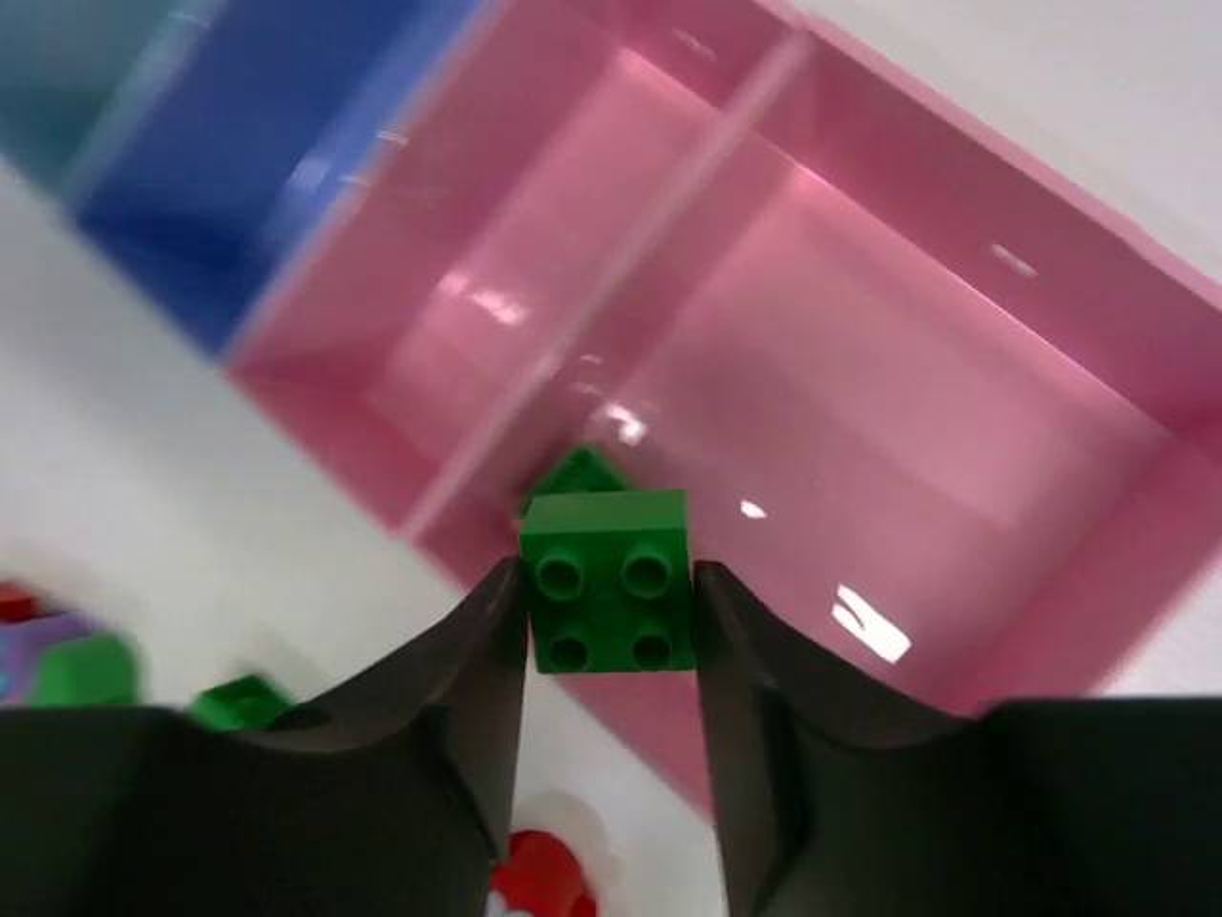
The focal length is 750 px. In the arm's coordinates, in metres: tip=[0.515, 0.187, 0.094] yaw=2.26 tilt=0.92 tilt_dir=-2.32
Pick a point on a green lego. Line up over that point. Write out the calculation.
Green lego: at (604, 554)
Going straight down, the gripper lands at: (610, 576)
Error right in the picture: about 0.002 m
Error up in the picture: about 0.005 m
Picture right, in the arm's axes = (cos(yaw), sin(yaw)) = (cos(2.26), sin(2.26)) = (-0.636, 0.772)
Picture up, in the arm's axes = (-sin(yaw), cos(yaw)) = (-0.772, -0.636)
Move = error right * picture right + error up * picture up = 0.002 * (-0.636, 0.772) + 0.005 * (-0.772, -0.636) = (-0.005, -0.002) m
Target = tip + move = (0.515, 0.187) + (-0.005, -0.002) = (0.510, 0.185) m
Length of the move = sqrt((-0.005)^2 + (-0.002)^2) = 0.005 m
Lined up before the move (within 0.02 m)? 0.005 < 0.02, so yes
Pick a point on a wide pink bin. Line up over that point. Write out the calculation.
Wide pink bin: at (676, 234)
Going straight down, the gripper lands at: (610, 576)
Error right in the picture: about 0.009 m
Error up in the picture: about 0.087 m
Picture right, in the arm's axes = (cos(yaw), sin(yaw)) = (cos(2.26), sin(2.26)) = (-0.636, 0.772)
Picture up, in the arm's axes = (-sin(yaw), cos(yaw)) = (-0.772, -0.636)
Move = error right * picture right + error up * picture up = 0.009 * (-0.636, 0.772) + 0.087 * (-0.772, -0.636) = (-0.073, -0.048) m
Target = tip + move = (0.515, 0.187) + (-0.073, -0.048) = (0.442, 0.139) m
Length of the move = sqrt((-0.073)^2 + (-0.048)^2) = 0.087 m
Lined up before the move (within 0.02 m)? 0.087 >= 0.02, so no
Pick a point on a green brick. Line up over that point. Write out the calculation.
Green brick: at (583, 472)
Going straight down, the gripper lands at: (610, 576)
Error right in the picture: about -0.024 m
Error up in the picture: about 0.025 m
Picture right, in the arm's axes = (cos(yaw), sin(yaw)) = (cos(2.26), sin(2.26)) = (-0.636, 0.772)
Picture up, in the arm's axes = (-sin(yaw), cos(yaw)) = (-0.772, -0.636)
Move = error right * picture right + error up * picture up = -0.024 * (-0.636, 0.772) + 0.025 * (-0.772, -0.636) = (-0.004, -0.034) m
Target = tip + move = (0.515, 0.187) + (-0.004, -0.034) = (0.511, 0.153) m
Length of the move = sqrt((-0.004)^2 + (-0.034)^2) = 0.034 m
Lined up before the move (within 0.02 m)? 0.034 >= 0.02, so no
